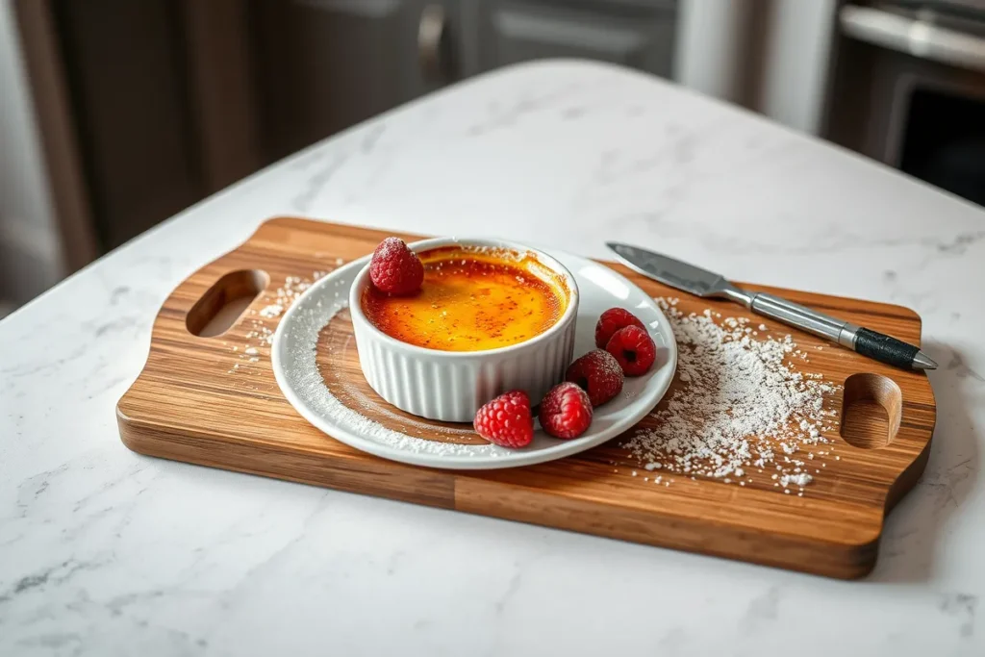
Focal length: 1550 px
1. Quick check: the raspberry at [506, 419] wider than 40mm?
Nope
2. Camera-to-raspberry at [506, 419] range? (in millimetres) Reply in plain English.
Roughly 631mm.
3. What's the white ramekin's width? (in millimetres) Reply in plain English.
Somewhere near 91mm.
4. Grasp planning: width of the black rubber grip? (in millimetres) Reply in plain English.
Best guess: 12mm.
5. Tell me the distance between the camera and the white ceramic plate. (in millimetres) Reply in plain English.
Roughly 636mm.
